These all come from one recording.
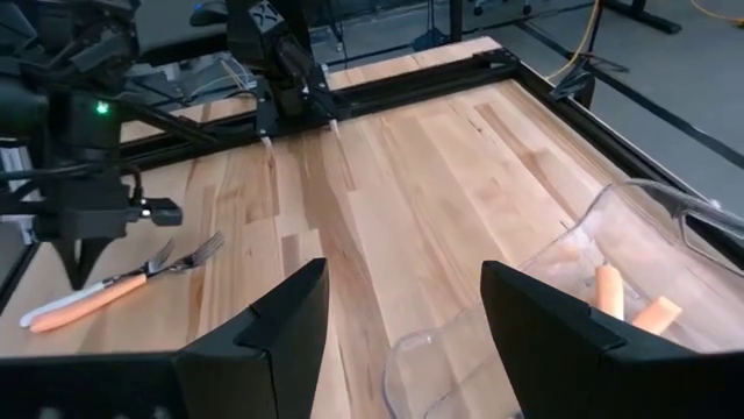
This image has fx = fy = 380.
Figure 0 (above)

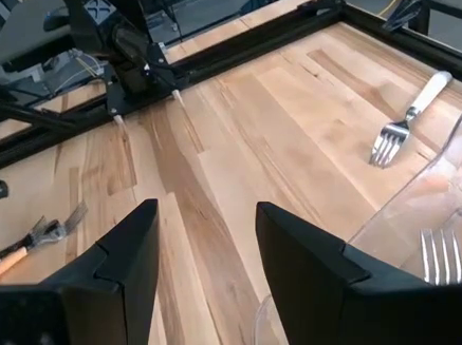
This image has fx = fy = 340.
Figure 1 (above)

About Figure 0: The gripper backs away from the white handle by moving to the right.
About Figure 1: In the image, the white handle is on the right.
